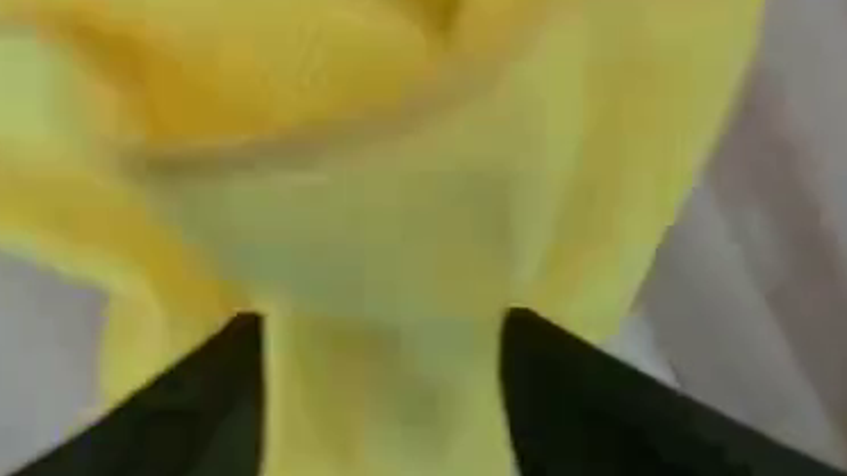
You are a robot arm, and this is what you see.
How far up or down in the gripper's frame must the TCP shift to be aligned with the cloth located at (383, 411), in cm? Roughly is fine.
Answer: Move the gripper 4 cm down.
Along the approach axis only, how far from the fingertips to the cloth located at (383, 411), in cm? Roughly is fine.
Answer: I'd say 4 cm.
